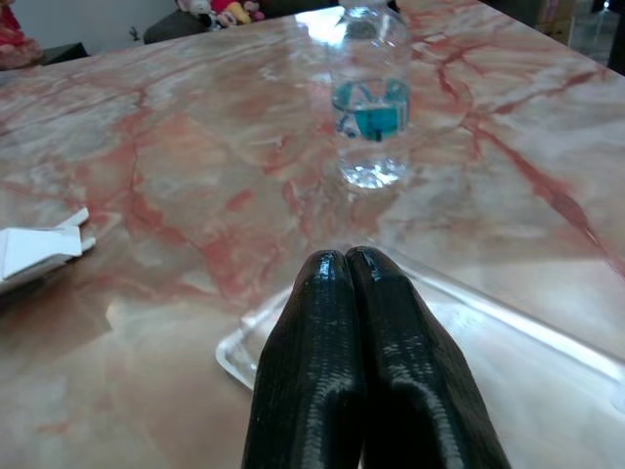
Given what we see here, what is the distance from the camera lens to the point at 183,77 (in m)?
0.57

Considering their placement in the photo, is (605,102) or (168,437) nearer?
(168,437)

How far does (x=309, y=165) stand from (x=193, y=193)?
0.10 m

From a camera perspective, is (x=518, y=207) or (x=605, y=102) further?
(x=605, y=102)

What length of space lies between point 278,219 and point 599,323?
0.639 feet

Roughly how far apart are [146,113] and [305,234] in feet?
1.10

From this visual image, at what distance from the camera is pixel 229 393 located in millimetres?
186

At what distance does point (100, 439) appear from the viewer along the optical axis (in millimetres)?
179

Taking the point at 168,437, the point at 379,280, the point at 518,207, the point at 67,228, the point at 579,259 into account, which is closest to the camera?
the point at 379,280

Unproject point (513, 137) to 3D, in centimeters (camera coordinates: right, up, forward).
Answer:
(15.9, 7.9, 31.1)

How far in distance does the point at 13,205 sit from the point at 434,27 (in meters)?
0.57

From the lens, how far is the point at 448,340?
6.8 centimetres

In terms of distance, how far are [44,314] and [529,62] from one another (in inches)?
19.67

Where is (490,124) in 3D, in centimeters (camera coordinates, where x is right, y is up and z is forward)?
(15.0, 9.5, 33.2)

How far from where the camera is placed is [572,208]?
0.24m

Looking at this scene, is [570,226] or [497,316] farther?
[570,226]

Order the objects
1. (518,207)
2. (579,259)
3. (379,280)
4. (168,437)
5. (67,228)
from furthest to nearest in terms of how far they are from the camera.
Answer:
(67,228), (518,207), (579,259), (168,437), (379,280)

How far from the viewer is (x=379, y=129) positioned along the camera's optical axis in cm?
25.1

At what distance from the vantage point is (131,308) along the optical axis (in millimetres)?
238

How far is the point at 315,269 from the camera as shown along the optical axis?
0.265 ft

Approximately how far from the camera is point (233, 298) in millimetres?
230

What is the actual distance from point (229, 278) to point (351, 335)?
18.9 cm

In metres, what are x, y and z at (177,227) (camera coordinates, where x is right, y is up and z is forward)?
(-0.104, 0.006, 0.292)
